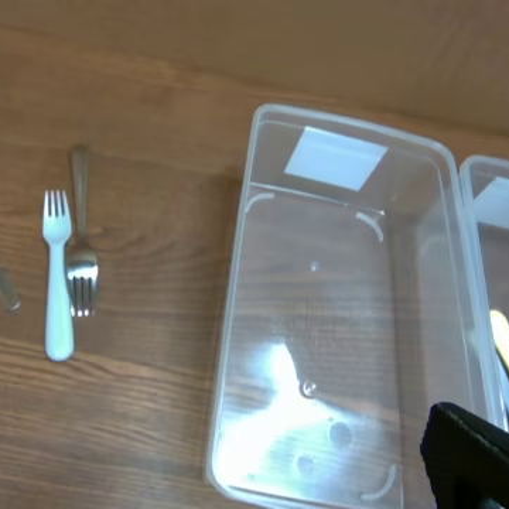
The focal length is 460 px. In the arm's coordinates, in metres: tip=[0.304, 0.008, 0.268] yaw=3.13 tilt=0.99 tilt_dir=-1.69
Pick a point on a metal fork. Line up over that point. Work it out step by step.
Metal fork: pixel (81, 253)
Where the gripper would land: (139, 490)
Gap right in the picture ~ -0.067 m
Gap up in the picture ~ 0.190 m
Picture right, in the arm's axes = (cos(yaw), sin(yaw)) = (cos(3.13), sin(3.13)) = (-1.000, 0.012)
Picture up, in the arm's axes = (-sin(yaw), cos(yaw)) = (-0.012, -1.000)
Move = gap right * picture right + gap up * picture up = -0.067 * (-1.000, 0.012) + 0.190 * (-0.012, -1.000) = (0.065, -0.191) m
New position = tip + move = (0.304, 0.008) + (0.065, -0.191) = (0.369, -0.183) m
Distance to move = sqrt(0.065**2 + (-0.191)**2) = 0.202 m
Already lined up (within 0.02 m)? 0.202 >= 0.02, so no
